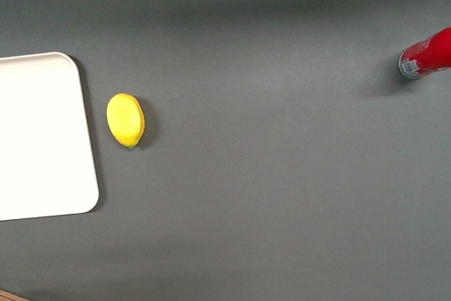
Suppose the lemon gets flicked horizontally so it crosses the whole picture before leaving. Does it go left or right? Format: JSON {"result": "right"}
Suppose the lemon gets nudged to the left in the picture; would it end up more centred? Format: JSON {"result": "no"}
